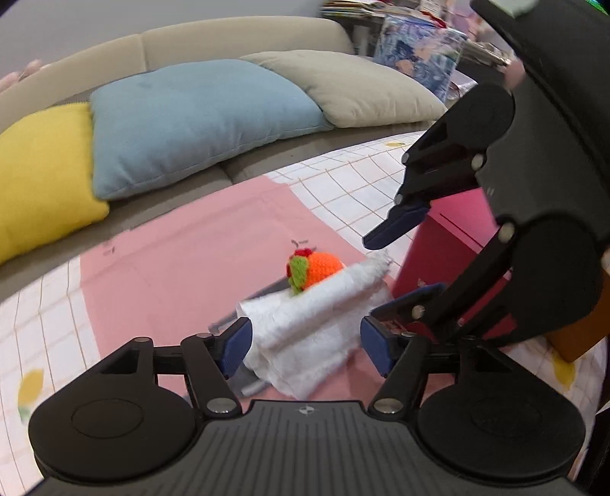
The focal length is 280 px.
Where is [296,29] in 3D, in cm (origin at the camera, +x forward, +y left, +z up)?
(95.4, 4.3, 98.6)

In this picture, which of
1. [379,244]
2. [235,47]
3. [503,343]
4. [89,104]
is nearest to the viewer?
[503,343]

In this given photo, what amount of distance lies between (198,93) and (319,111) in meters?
0.221

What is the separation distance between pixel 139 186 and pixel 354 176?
313mm

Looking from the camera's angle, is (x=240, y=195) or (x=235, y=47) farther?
(x=235, y=47)

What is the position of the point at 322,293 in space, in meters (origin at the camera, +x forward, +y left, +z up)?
(0.203, -0.012, -0.028)

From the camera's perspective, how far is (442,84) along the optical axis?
71.5 centimetres

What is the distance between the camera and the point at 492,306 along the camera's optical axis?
0.316 feet

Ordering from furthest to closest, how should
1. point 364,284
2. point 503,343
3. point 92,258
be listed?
point 92,258 > point 364,284 > point 503,343

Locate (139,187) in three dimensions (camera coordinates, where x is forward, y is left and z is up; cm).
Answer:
(33.7, 23.1, 9.3)

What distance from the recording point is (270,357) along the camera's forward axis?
204mm

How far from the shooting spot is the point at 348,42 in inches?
43.99

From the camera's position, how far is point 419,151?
0.492 feet

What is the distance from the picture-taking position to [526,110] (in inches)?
3.33

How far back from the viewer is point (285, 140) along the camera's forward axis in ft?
1.612

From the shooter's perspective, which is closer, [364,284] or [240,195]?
[364,284]

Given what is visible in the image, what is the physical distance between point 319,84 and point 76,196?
47.2 centimetres

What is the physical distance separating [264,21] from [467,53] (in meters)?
1.038

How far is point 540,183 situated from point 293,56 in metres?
0.708

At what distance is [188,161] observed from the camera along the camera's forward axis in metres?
0.367

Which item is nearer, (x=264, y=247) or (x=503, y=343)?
(x=503, y=343)

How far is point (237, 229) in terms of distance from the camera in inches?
12.58

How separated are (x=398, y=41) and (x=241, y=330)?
103.0 cm
